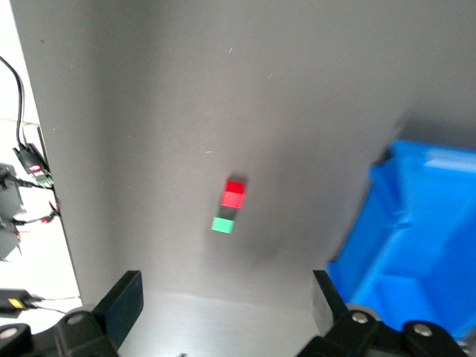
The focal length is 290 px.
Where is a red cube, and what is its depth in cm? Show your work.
Position in the image: (233, 193)
Endpoints: (230, 207), (236, 181)
Size in the image = sqrt((236 - 230)**2 + (207 - 181)**2) = 27 px
Physical size ~ 5.0 cm
Distance from the camera = focal length * physical size / size in the image = 290 * 5.0 / 27 = 53.7 cm
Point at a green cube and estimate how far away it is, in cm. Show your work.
Position in the image: (220, 224)
Endpoints: (213, 223), (232, 227)
Size in the image = sqrt((232 - 213)**2 + (227 - 223)**2) = 19 px
Physical size ~ 4.1 cm
Distance from the camera = focal length * physical size / size in the image = 290 * 4.1 / 19 = 62.6 cm
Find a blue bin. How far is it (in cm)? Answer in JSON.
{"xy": [405, 262], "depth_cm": 66.1}
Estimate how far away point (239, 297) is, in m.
0.77
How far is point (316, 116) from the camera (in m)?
0.47
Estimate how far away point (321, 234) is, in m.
0.63
